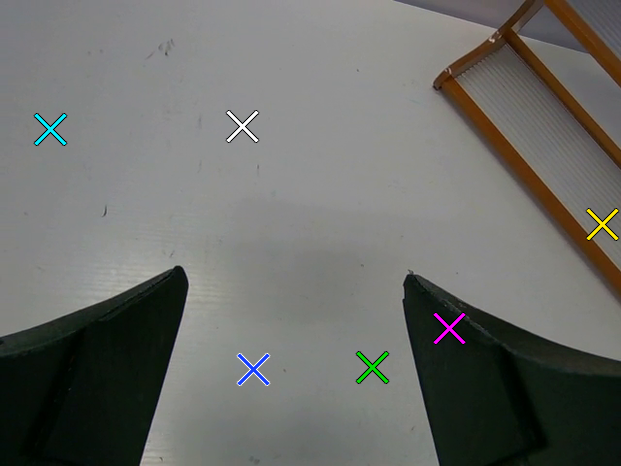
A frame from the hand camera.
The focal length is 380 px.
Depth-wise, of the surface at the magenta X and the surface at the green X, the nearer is the surface at the magenta X.
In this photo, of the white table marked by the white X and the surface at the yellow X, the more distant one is the surface at the yellow X.
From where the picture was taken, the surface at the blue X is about 37.4 centimeters away.
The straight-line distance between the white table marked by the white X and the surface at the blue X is 27.1 centimeters.
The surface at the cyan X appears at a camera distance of 39.3 centimeters.
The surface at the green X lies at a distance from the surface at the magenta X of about 32.5 centimeters.
